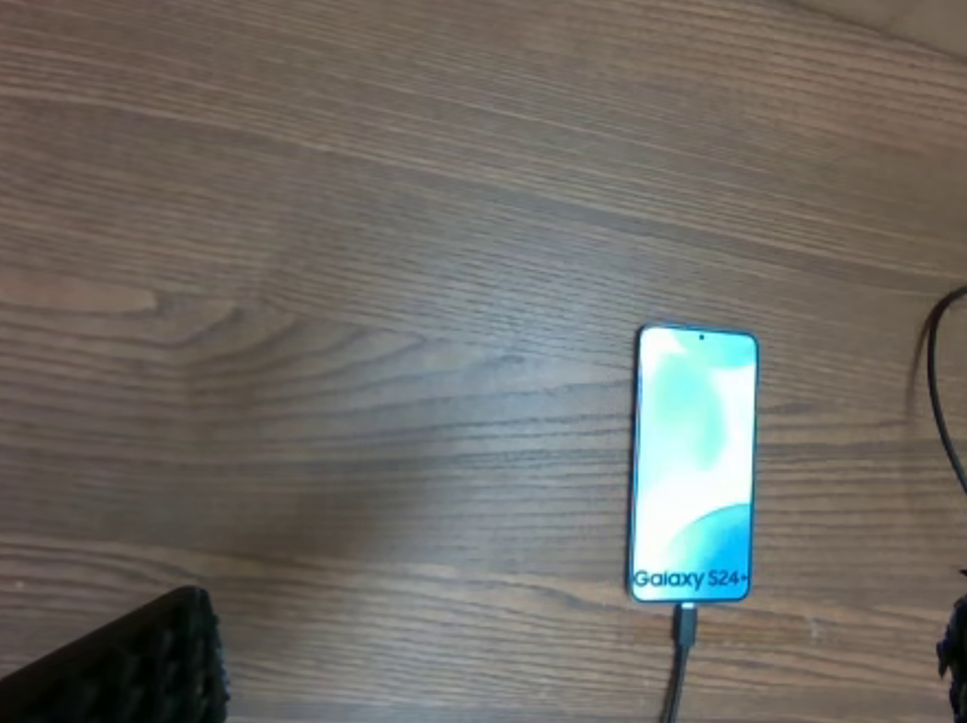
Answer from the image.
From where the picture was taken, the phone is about sixteen inches away.
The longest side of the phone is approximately six inches.
